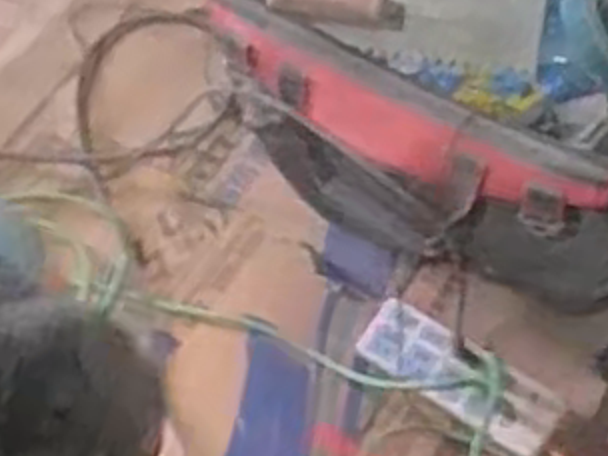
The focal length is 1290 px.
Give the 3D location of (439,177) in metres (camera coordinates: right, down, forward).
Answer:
(0.128, -0.048, 1.221)

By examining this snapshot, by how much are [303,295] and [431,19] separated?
35.5cm

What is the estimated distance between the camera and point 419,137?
1.204 m

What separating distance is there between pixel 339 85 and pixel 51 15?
529 mm

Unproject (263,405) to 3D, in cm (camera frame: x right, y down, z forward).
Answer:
(-4.1, 18.5, 138.1)

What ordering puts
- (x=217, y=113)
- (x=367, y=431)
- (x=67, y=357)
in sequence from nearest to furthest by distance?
(x=67, y=357)
(x=367, y=431)
(x=217, y=113)

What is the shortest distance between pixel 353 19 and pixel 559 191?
265mm

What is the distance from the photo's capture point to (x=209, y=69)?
145.6 centimetres

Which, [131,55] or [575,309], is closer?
[575,309]

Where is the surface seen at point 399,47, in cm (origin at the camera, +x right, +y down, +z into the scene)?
(9.2, -17.6, 124.9)

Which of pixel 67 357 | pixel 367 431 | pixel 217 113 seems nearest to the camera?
pixel 67 357

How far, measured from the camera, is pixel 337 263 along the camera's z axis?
4.720 ft

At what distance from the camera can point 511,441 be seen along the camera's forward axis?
1.293 meters

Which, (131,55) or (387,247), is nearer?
(387,247)

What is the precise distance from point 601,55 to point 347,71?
245 millimetres

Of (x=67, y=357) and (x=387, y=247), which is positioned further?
(x=387, y=247)

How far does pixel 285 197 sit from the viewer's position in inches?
58.50

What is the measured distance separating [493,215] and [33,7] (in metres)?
0.694

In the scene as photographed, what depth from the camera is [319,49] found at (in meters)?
1.256

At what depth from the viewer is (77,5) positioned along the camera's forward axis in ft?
5.311

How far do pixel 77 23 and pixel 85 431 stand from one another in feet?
4.514

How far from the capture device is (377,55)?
1.249 m

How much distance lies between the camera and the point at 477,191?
4.014ft
